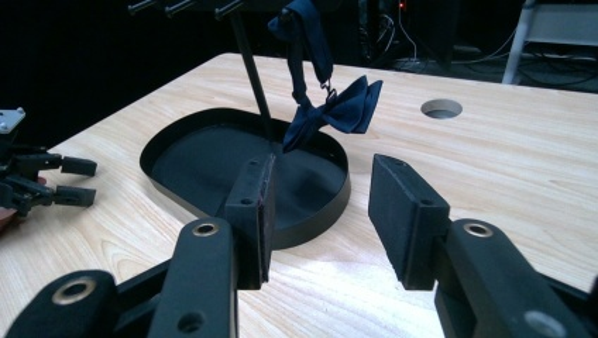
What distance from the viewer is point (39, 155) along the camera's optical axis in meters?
0.396

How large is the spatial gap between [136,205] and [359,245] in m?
0.274

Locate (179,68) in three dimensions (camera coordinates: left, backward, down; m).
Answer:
(0.473, -1.218, -0.401)

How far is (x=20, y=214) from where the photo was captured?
0.394 m

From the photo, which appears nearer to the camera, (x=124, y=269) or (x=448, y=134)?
(x=124, y=269)

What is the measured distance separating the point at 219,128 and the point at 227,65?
0.269 metres

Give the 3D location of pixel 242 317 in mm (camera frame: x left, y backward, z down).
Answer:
(43, -239, 117)

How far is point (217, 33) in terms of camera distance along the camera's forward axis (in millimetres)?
1386

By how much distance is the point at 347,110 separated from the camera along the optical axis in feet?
0.851

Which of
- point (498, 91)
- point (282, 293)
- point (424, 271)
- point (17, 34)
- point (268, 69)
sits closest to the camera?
point (424, 271)

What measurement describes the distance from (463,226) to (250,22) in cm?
166.0

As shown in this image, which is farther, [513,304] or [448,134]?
[448,134]

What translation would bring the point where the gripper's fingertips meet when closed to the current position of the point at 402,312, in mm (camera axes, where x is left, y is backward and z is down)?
(-66, -107, 97)

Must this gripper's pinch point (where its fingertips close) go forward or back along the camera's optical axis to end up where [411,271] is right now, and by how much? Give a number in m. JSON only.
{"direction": "back", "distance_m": 0.034}

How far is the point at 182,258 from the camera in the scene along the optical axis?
60mm

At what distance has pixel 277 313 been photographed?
23.7cm

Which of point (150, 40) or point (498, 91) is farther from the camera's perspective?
point (150, 40)

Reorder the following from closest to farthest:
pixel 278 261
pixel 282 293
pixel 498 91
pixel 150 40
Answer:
1. pixel 282 293
2. pixel 278 261
3. pixel 498 91
4. pixel 150 40

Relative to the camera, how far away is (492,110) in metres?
0.374

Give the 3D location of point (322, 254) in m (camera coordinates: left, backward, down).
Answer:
(-0.021, -0.269, 0.075)

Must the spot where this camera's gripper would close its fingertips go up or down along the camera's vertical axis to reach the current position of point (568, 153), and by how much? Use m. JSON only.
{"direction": "up", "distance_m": 0.022}

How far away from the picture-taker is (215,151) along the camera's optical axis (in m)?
0.423

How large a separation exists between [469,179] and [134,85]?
3.534 ft

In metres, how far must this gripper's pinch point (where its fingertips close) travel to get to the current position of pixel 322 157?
0.254

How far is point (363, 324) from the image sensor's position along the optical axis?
0.218 m

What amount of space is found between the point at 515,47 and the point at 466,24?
594 millimetres

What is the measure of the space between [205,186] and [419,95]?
316mm
